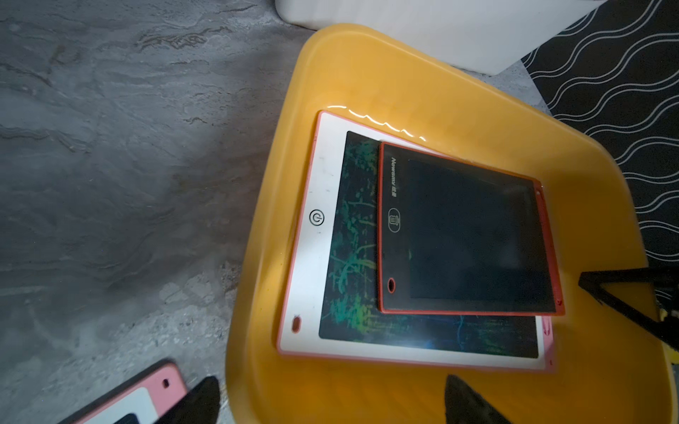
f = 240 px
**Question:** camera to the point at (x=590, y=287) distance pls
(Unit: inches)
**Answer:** Maybe 9.2 in.

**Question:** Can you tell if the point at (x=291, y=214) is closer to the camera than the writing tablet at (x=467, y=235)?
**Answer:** yep

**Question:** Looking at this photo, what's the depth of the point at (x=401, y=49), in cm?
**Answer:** Maybe 16.7 cm.

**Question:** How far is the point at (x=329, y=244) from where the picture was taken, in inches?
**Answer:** It's about 7.0 in away.

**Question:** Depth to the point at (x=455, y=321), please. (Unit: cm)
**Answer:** Estimated at 20.9 cm.

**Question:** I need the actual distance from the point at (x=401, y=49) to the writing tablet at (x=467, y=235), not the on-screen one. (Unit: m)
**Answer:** Approximately 0.160 m.

